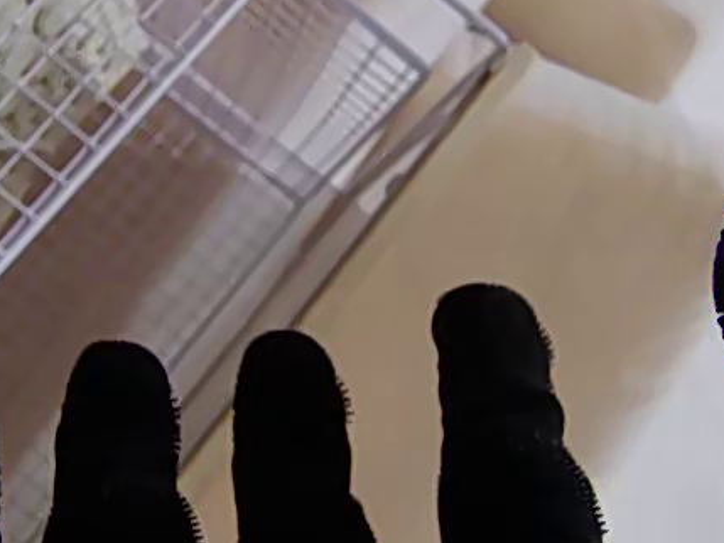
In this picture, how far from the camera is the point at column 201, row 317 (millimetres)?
510 mm.
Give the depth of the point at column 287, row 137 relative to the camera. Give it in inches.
20.5 in.
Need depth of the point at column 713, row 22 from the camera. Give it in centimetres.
57.9 cm.
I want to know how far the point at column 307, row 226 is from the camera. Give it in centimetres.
52.2 cm.
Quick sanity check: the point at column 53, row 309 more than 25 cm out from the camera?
Yes.
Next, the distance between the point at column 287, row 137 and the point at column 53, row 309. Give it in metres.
0.159 m.
